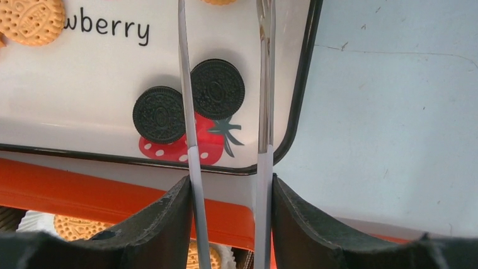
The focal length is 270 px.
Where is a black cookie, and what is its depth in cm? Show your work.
Pixel: (218, 87)
Opposite edges: (215, 58), (221, 119)
Size in pixels = sqrt((221 - 215)**2 + (119 - 58)**2) = 61 px
Physical size ~ 4.7 cm
Depth = focal length * physical size / size in pixels = 270 * 4.7 / 61 = 20.8 cm
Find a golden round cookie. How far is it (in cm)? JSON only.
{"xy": [27, 19], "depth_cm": 19.0}
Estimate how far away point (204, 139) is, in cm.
23.3
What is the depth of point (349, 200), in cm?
26.5
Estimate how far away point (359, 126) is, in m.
0.241
